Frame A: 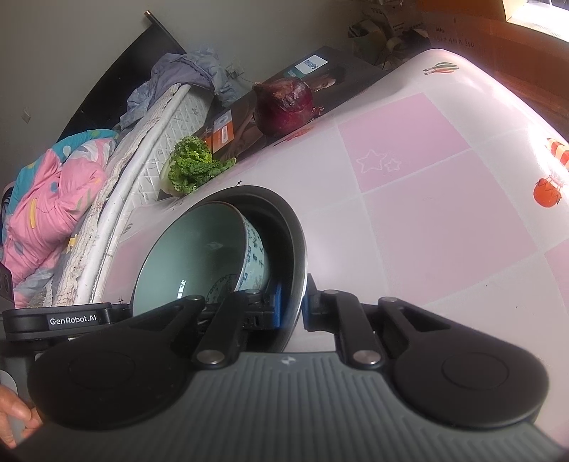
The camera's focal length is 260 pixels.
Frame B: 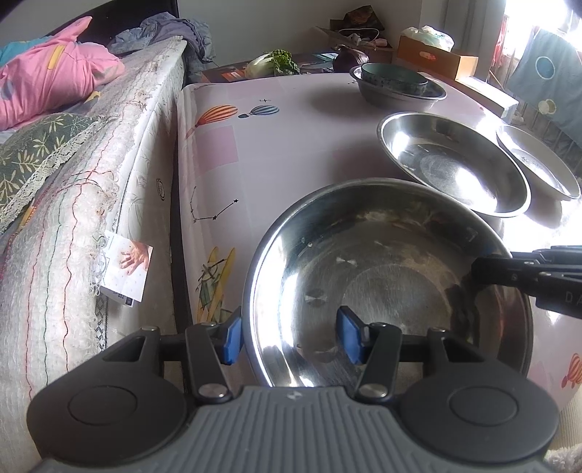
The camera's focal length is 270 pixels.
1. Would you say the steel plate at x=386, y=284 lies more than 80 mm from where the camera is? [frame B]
Yes
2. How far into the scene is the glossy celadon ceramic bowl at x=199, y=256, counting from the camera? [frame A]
About 194 mm.
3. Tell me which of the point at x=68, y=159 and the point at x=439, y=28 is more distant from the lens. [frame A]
Farther: the point at x=68, y=159
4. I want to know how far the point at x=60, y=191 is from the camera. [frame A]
Estimated at 619 mm.
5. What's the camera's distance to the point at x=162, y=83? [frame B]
The point at x=162, y=83 sits about 491 mm away.
